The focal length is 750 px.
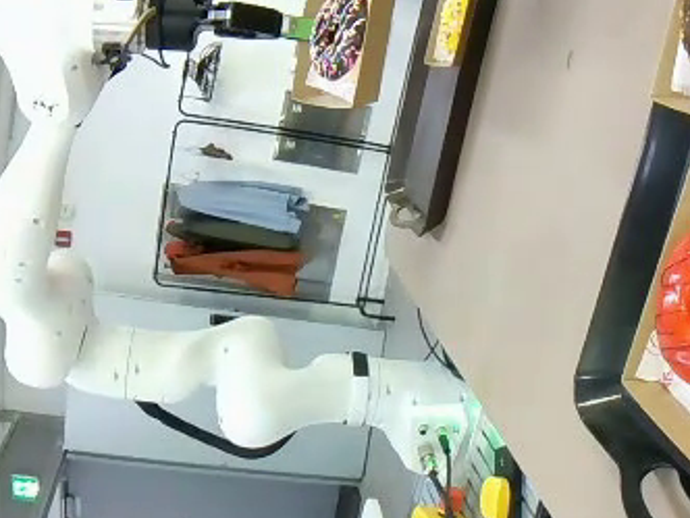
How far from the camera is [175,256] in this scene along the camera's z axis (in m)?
4.516

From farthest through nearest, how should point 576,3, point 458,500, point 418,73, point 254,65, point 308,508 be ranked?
point 308,508 > point 254,65 > point 418,73 > point 458,500 > point 576,3

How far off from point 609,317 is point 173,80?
4271 mm

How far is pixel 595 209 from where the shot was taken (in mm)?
569

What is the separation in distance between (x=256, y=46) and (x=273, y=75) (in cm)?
20.6

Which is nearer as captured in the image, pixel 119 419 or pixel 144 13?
pixel 144 13

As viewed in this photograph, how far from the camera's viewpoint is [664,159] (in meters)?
0.455

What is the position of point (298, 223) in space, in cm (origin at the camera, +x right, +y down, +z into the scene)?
(-28.2, -21.4, 451.9)

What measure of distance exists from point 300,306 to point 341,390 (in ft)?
12.073

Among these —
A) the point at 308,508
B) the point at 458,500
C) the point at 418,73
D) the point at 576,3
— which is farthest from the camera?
the point at 308,508

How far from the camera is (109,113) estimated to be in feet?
14.499

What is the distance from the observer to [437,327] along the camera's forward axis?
93.1 cm

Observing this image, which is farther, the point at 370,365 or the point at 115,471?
the point at 115,471

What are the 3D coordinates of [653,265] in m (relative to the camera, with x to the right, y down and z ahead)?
(0.201, 0.001, 0.466)

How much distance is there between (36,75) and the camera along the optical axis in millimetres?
751

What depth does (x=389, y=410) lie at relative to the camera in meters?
1.148

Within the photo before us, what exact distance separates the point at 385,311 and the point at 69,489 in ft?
8.202

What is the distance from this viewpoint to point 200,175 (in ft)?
15.009

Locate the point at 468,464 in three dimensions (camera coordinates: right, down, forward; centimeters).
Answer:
(18.3, 30.8, 109.0)

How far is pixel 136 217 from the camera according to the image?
15.010 ft

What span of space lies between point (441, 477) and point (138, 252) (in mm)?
3806

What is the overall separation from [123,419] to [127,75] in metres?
2.188

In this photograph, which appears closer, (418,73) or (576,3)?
(576,3)
